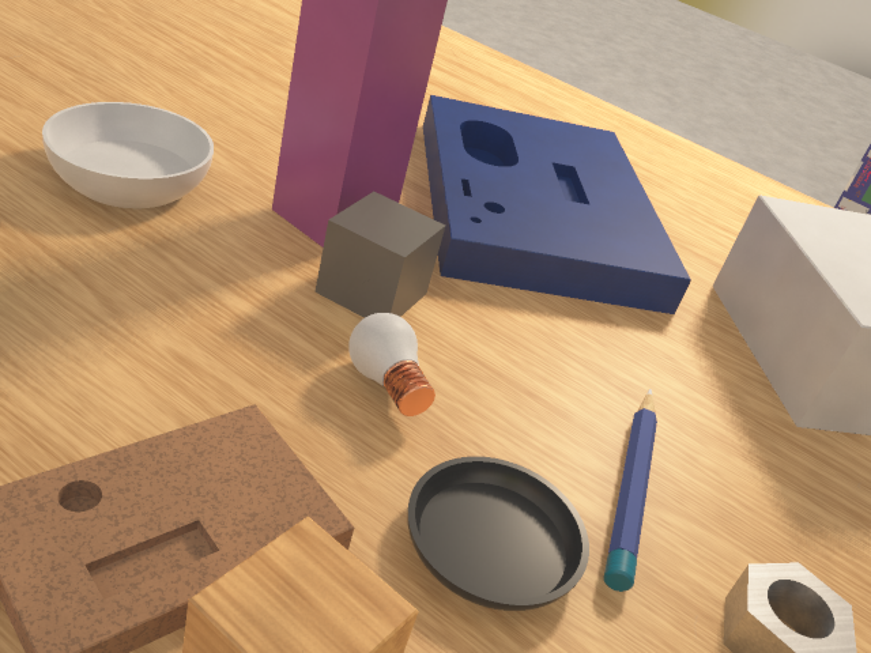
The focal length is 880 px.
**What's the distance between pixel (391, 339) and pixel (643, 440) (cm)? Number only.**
11.7

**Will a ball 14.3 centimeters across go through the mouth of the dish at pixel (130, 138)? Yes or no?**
no

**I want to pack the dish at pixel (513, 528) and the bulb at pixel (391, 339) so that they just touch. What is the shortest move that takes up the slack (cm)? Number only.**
2.9

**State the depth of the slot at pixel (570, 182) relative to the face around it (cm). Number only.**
0.8

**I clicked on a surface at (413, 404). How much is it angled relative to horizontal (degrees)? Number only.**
90

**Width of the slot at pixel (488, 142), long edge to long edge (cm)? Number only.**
3.6

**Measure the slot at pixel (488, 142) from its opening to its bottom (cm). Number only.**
2.0

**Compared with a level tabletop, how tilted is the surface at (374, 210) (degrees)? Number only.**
0

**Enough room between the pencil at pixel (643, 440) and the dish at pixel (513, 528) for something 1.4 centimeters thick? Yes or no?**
no

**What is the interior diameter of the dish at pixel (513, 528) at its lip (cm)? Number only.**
6.3

